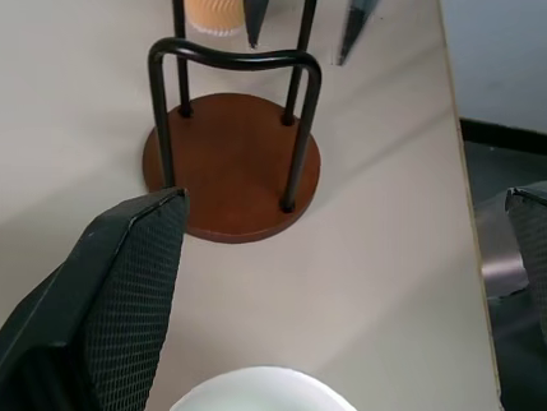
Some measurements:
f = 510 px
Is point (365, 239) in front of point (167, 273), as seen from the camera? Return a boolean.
false

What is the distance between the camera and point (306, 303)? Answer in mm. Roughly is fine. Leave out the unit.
265

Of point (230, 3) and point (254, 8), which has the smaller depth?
point (254, 8)

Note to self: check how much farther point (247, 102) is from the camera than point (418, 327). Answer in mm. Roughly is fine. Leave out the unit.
60

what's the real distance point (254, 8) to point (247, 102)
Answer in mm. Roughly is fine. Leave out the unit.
75

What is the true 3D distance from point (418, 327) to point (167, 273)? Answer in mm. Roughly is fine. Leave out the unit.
203

